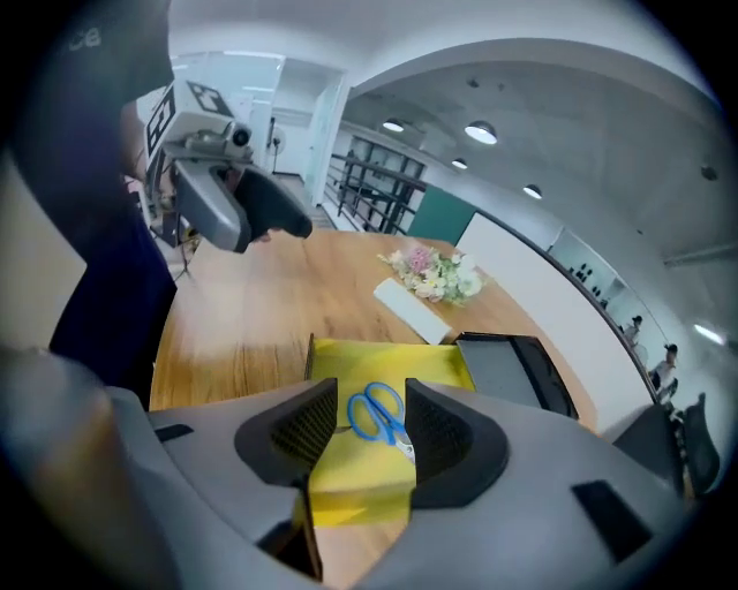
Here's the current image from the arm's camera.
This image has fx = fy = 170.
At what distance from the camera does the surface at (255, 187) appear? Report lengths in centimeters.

14.0 cm, roughly.

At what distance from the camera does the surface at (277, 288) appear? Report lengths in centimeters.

It's 29.9 cm away.

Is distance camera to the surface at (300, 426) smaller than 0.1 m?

Yes.

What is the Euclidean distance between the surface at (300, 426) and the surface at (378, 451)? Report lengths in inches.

They're about 6.0 in apart.

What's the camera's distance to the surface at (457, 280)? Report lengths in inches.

The depth is 15.4 in.

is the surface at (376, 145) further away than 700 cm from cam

No.

